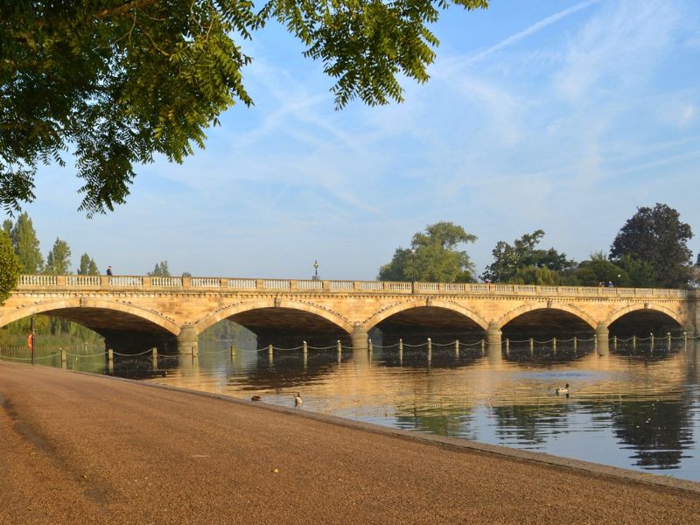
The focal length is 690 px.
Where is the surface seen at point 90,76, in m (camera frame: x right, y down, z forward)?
(-4.34, -3.11, 11.48)

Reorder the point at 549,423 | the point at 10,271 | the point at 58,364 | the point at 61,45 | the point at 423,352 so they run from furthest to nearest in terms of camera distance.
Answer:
the point at 423,352 > the point at 58,364 > the point at 10,271 > the point at 549,423 > the point at 61,45

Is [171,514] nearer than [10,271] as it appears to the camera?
Yes

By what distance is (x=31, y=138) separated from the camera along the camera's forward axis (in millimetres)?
11977

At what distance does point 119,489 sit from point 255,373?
95.7ft

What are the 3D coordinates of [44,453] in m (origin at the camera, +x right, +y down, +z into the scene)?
(-4.19, 2.62, 9.40)

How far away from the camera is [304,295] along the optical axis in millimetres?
50719

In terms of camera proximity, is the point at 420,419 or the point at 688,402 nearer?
the point at 420,419

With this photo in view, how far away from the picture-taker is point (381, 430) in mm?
11555

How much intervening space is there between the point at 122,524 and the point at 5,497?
176cm

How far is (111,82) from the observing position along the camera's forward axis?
40.2ft

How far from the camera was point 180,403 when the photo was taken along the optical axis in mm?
15773

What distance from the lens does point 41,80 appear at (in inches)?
452

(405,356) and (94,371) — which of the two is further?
(405,356)

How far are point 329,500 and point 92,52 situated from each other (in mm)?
7891

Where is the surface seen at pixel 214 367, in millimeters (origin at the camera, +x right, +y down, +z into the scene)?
(-8327, 6441, 42219)

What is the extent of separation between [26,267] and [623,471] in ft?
254

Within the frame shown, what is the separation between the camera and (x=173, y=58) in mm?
9008

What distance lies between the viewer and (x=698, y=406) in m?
19.0

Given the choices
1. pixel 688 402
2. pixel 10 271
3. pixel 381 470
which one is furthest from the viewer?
pixel 10 271

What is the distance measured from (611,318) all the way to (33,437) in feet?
219

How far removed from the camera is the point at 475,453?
9477 millimetres

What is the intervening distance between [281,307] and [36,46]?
40.8 metres
